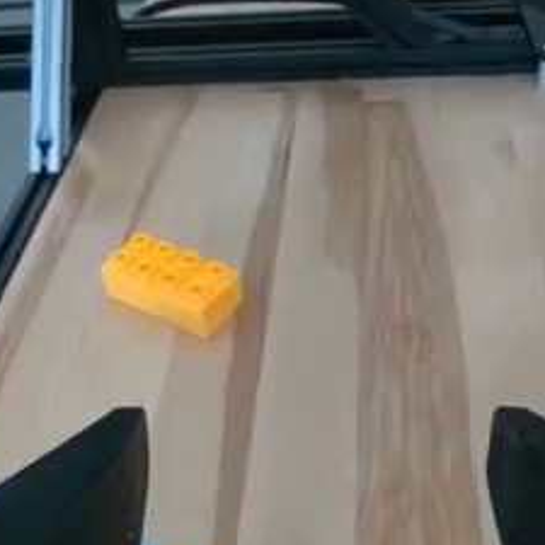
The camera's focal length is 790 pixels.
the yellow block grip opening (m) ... 0.036
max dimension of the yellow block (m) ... 0.068
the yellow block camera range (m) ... 0.372
